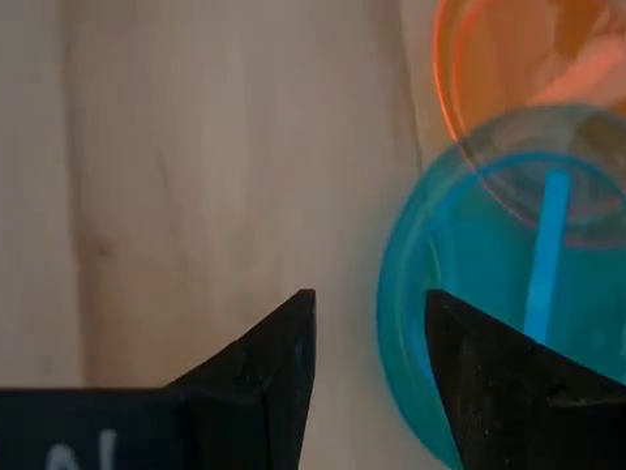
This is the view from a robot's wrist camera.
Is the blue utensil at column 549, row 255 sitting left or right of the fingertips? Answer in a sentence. The answer is right.
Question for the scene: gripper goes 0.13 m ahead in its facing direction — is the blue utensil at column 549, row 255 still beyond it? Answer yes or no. no
